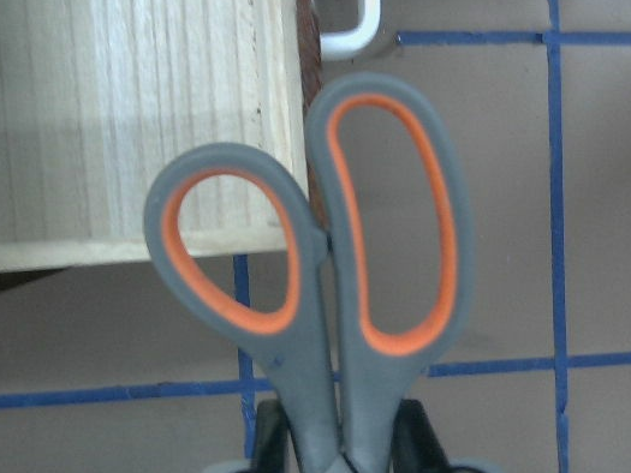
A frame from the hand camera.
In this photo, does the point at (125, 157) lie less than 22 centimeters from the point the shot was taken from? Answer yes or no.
No.
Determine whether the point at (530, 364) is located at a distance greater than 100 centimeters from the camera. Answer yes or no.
No.
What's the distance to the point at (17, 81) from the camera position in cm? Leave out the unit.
27.3
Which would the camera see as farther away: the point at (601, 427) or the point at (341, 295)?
point at (601, 427)
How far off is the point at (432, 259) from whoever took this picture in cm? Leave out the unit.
41.6
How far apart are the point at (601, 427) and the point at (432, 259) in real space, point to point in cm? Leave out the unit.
19.2
